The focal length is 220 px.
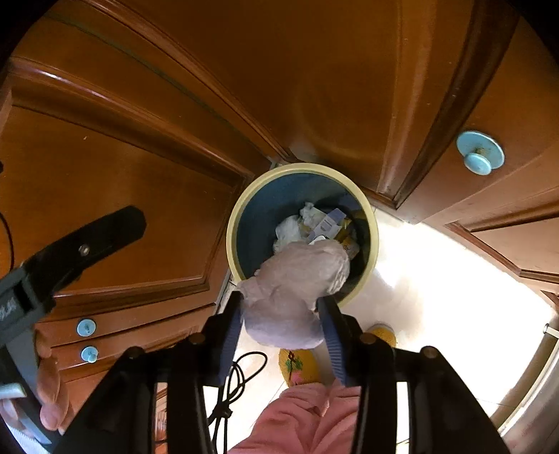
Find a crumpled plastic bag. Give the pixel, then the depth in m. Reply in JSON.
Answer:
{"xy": [293, 292], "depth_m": 0.103}

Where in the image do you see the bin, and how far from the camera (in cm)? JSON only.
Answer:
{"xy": [232, 244], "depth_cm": 35.6}

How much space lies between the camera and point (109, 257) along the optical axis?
0.24 metres

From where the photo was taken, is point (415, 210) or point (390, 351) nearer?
point (390, 351)

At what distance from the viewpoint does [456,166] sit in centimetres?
12.8

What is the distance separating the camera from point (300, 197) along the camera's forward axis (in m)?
0.45

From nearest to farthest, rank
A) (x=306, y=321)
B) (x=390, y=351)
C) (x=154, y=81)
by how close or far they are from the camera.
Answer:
1. (x=390, y=351)
2. (x=306, y=321)
3. (x=154, y=81)

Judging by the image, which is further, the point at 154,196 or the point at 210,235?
the point at 210,235

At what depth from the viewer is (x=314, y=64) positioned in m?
0.13

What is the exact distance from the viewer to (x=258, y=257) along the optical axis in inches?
16.68

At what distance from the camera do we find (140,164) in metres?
0.25

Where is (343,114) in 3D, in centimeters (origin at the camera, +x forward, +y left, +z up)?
(18.3, -6.0, 10.8)

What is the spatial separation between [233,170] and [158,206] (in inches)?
6.91

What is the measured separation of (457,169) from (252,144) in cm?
38.4

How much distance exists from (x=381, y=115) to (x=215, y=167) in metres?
0.31

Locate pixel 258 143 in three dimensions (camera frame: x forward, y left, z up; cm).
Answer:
(41.5, 4.2, 16.8)

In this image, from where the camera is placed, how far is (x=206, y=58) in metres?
0.16

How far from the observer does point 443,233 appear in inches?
16.66

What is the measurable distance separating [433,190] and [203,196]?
0.37m
